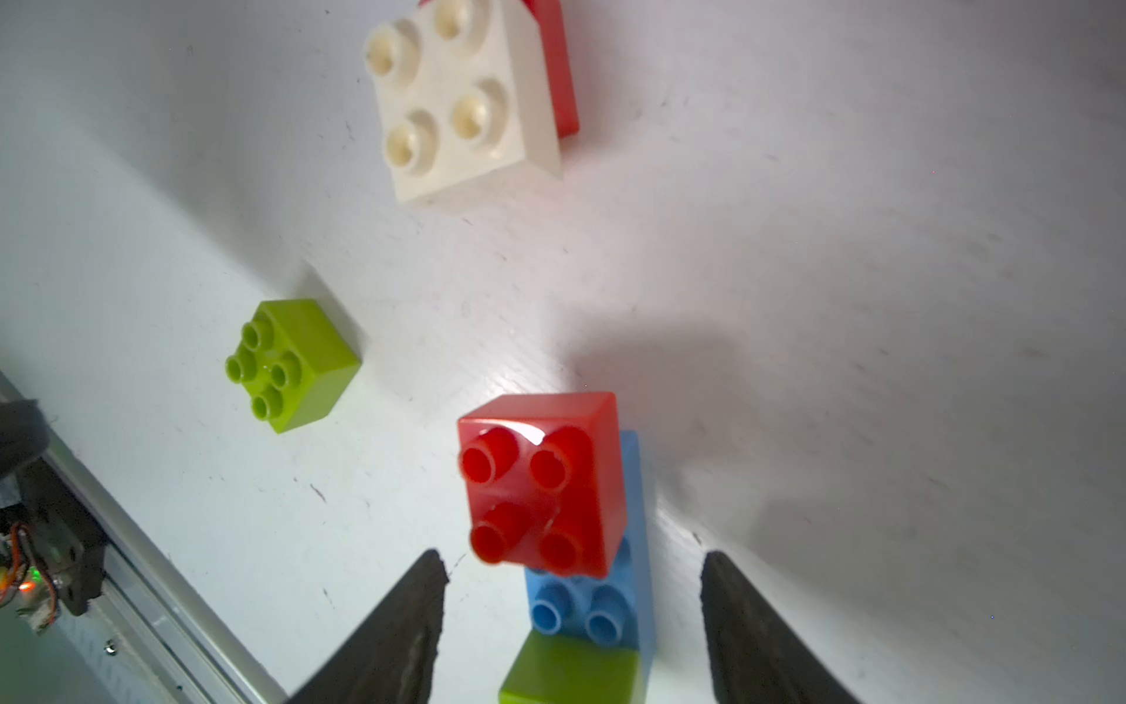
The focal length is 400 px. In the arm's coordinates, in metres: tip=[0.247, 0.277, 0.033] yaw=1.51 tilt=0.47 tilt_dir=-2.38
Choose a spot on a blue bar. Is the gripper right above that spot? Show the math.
Blue bar: pixel (573, 609)
Spot straight below the gripper: (596, 513)
Gap right in the image ≈ 0.000 m
Gap up in the image ≈ -0.014 m
Image right, in the arm's axes = (cos(yaw), sin(yaw)) = (cos(1.51), sin(1.51)) = (0.061, 0.998)
Image up, in the arm's axes = (-sin(yaw), cos(yaw)) = (-0.998, 0.061)
Move = gap right × image right + gap up × image up = 0.000 × (0.061, 0.998) + (-0.014) × (-0.998, 0.061) = (0.014, -0.001) m
Goal = tip + move = (0.247, 0.277) + (0.014, -0.001) = (0.261, 0.276) m
Distance to move = √(0.014² + (-0.001)²) = 0.014 m
Lined up (within 0.02 m)? 0.014 < 0.02, so yes
